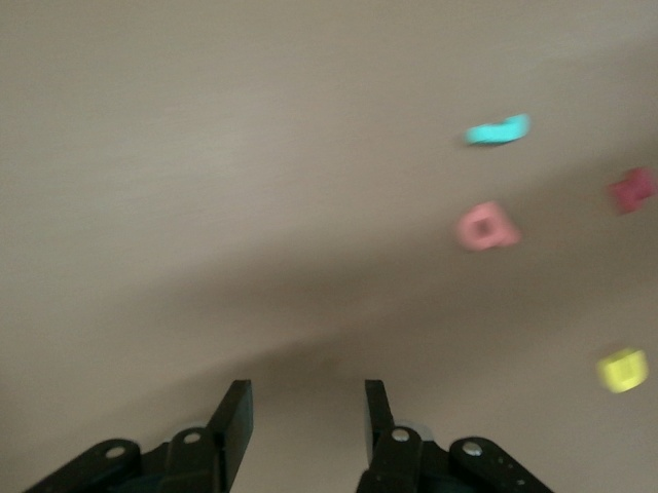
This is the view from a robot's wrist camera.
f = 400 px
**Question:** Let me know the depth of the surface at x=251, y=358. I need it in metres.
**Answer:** 0.227

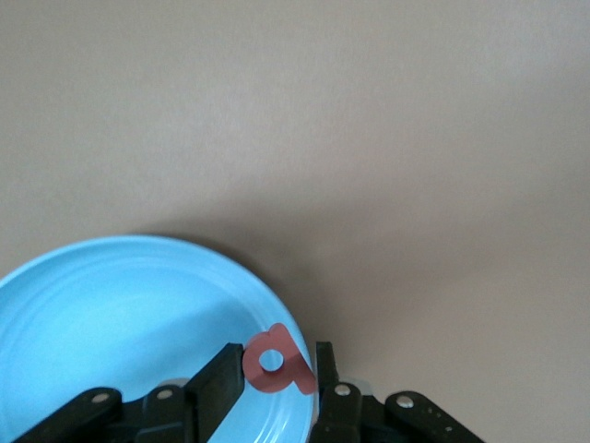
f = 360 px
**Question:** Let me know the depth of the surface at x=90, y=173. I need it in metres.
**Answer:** 0.201

